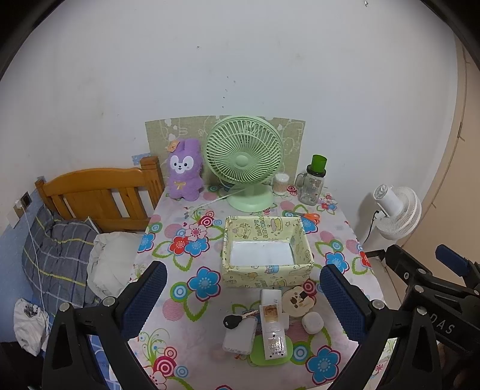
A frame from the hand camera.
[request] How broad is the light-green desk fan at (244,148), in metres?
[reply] 0.212m
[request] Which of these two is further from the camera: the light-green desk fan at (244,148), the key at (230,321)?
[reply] The light-green desk fan
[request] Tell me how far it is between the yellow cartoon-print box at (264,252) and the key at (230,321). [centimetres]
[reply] 22.3cm
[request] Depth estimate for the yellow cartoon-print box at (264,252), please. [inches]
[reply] 19.7in
